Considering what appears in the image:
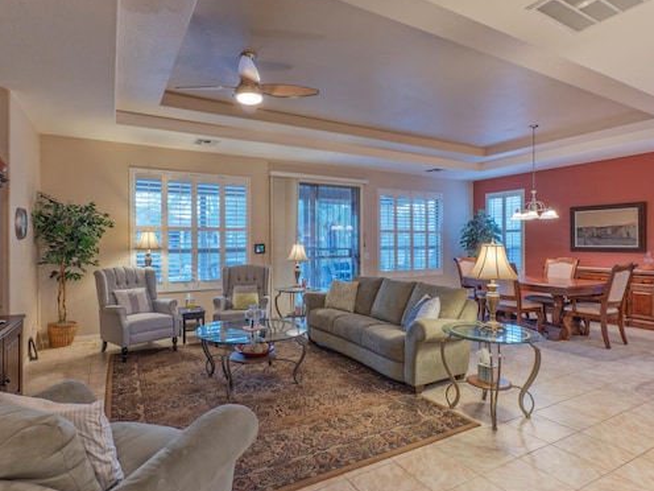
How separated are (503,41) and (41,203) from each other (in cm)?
521

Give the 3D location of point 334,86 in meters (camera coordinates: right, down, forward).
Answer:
(0.07, -1.72, 4.23)

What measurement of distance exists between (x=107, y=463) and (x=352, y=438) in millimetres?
1754

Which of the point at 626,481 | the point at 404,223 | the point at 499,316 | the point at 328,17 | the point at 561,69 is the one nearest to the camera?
the point at 626,481

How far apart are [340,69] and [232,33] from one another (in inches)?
44.4

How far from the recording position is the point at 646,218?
20.6ft

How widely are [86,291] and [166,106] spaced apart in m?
2.70

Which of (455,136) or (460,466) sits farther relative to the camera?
(455,136)

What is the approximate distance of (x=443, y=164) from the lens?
7.32 metres

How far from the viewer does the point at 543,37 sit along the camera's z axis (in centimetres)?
273

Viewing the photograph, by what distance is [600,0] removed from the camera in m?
2.33

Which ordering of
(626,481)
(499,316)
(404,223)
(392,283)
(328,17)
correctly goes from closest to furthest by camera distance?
(626,481), (328,17), (392,283), (499,316), (404,223)

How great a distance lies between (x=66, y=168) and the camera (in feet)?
16.2

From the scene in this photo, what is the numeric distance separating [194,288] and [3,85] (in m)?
3.40

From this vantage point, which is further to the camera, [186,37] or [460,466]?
[186,37]

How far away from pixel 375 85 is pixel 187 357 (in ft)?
11.9

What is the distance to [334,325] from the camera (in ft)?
14.5

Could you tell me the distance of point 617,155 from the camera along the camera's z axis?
21.0ft

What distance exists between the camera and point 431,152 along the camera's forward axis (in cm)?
685

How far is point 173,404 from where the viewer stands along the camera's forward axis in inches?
121

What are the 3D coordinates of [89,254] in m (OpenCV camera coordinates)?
(-2.97, 0.11, 4.70)

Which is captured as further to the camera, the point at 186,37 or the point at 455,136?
the point at 455,136

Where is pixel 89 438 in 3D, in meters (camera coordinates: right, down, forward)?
(-0.77, 0.62, 1.22)
